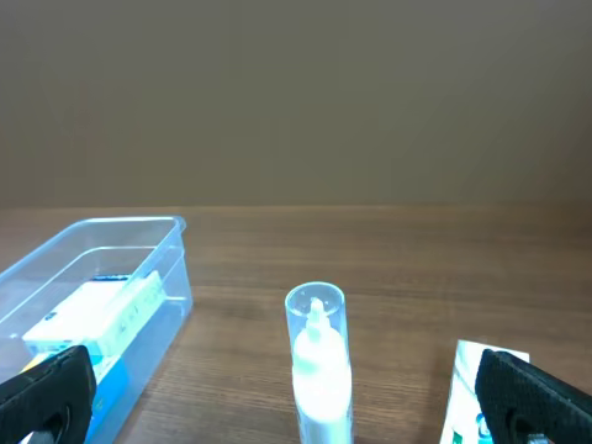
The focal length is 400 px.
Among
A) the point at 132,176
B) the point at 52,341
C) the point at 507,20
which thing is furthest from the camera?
the point at 132,176

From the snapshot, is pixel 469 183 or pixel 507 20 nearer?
pixel 507 20

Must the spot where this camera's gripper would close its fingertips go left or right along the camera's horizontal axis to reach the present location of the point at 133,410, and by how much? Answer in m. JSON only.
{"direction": "left", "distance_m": 0.127}

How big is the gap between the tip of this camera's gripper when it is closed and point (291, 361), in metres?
0.260

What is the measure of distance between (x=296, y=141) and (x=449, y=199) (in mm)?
238

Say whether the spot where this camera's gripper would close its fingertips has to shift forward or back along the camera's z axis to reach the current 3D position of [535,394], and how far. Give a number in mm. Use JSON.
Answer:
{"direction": "back", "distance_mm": 21}

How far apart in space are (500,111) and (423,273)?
0.242 metres

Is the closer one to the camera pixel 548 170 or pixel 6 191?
pixel 548 170

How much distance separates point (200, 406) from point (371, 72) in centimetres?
43.4

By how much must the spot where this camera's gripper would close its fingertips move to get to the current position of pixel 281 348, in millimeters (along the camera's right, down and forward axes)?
(-12, 78, 261)

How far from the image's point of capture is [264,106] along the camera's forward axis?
22.58 inches

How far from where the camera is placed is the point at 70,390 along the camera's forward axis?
0.276 ft

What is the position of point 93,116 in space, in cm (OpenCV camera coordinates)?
(-33.0, -17.2, 64.7)

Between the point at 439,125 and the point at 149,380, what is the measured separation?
0.455 meters

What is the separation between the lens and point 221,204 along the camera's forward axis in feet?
2.209

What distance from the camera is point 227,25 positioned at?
0.529 meters

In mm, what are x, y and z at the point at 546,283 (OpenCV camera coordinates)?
(252, 61, 399)

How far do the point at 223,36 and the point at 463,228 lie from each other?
0.407 metres

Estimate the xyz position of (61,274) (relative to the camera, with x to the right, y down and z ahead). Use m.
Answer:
(-0.230, 0.051, 0.389)

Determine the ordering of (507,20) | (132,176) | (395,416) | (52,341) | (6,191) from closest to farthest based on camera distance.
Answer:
(395,416), (52,341), (507,20), (132,176), (6,191)

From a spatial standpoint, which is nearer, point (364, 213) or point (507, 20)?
point (507, 20)

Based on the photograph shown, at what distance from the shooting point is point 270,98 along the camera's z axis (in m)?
0.565

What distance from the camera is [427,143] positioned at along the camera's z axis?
1.800ft

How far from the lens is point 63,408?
8.2cm

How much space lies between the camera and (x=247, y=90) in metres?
0.568

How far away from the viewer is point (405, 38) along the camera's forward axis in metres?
0.491

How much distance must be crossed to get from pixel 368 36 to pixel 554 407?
1.662 feet
